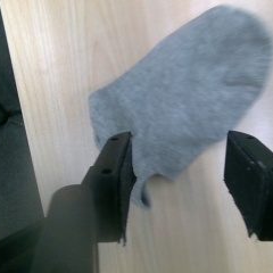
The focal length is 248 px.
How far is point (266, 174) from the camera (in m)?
0.073
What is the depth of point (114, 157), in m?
0.086
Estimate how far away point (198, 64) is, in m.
0.166
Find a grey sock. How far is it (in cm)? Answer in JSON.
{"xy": [190, 97], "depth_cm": 17.1}
